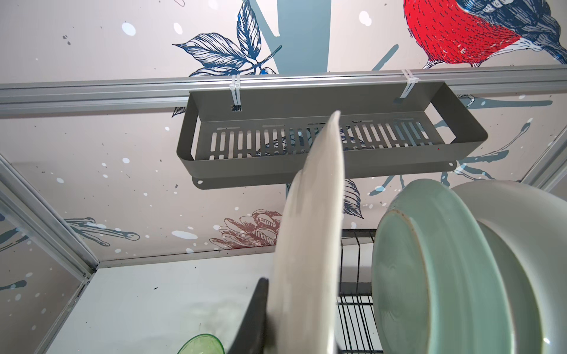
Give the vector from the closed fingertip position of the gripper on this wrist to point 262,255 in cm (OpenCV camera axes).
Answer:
(-5.4, 16.2, 45.3)

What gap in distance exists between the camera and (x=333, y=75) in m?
0.316

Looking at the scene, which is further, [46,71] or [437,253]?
[46,71]

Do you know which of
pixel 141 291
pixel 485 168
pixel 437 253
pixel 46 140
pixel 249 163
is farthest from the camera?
pixel 485 168

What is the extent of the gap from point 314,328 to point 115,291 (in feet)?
2.097

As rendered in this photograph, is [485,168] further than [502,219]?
Yes

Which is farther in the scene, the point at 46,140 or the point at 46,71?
the point at 46,140

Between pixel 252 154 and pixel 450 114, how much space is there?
31.4 cm

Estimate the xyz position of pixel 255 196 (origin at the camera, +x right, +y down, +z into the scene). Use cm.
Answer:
(-6.9, 5.7, 50.3)

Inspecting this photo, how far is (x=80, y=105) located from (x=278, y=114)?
11.97 inches

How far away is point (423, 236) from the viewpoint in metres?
0.156

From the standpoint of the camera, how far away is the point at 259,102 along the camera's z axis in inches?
12.47

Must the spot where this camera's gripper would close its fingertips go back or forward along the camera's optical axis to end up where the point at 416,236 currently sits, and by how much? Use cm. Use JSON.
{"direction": "forward", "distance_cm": 6.6}

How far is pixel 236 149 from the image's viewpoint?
0.310 meters

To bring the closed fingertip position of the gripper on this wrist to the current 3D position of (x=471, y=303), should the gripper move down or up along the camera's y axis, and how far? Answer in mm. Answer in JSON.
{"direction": "down", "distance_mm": 20}

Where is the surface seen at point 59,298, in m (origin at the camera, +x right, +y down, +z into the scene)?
(-0.546, 0.289, 0.487)

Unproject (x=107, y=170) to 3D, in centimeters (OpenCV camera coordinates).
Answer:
(-36.6, -0.4, 41.8)

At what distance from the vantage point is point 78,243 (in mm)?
509

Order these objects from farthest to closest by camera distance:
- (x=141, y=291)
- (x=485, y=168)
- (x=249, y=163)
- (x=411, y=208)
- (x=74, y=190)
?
(x=485, y=168) → (x=141, y=291) → (x=74, y=190) → (x=249, y=163) → (x=411, y=208)

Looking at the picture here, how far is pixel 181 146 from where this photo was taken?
0.249 meters

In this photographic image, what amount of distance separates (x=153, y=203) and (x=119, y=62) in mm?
288

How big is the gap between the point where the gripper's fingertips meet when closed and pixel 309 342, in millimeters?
46

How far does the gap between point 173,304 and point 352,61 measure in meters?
0.607

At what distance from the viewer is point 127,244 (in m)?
0.540

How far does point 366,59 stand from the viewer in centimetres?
35.1

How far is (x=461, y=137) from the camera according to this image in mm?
291

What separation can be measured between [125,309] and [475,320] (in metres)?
0.612
